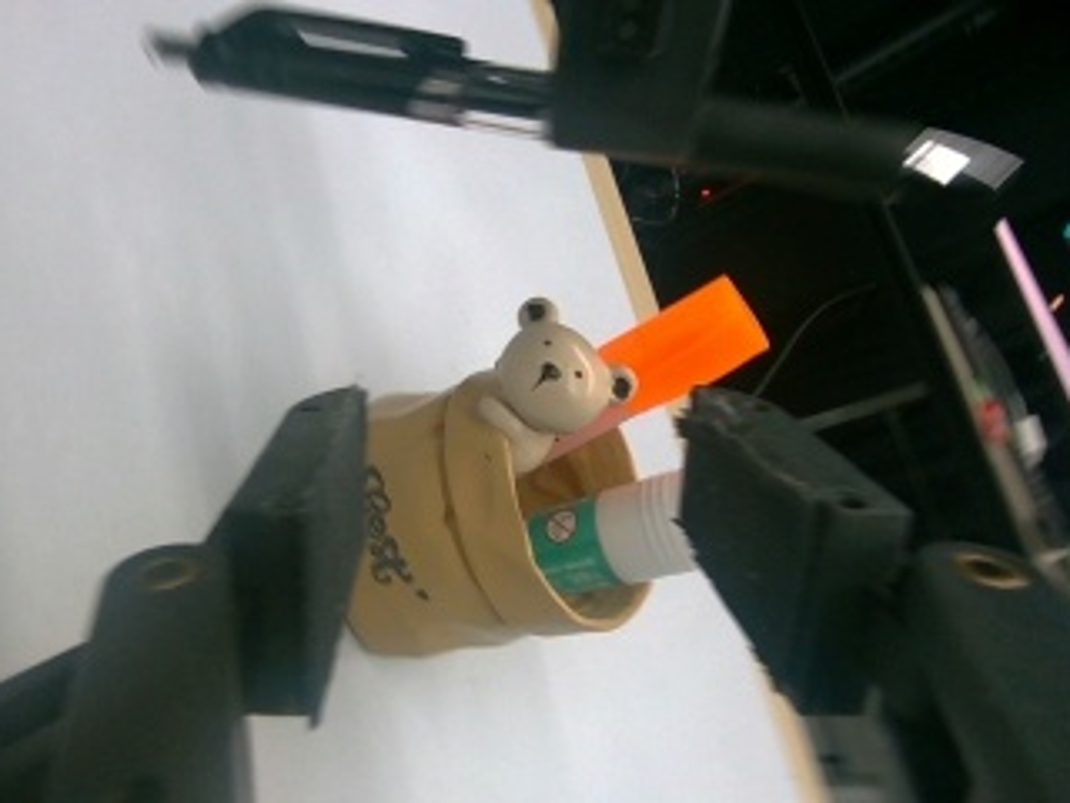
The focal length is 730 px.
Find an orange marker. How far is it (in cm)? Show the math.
Pixel: (680, 342)
Edges: (627, 333), (668, 402)
Size in the image = sqrt((668 - 627)^2 + (402 - 333)^2) = 80 px
True size ≈ 2.2 cm
Distance = focal length * true size / size in the image = 730 * 2.2 / 80 = 20.1 cm
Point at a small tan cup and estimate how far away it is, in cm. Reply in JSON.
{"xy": [422, 537], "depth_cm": 19.0}
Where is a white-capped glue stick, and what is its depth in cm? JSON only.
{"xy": [606, 530], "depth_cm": 18.5}
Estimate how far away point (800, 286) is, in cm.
167.7
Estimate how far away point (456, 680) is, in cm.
24.5
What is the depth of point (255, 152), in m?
0.26
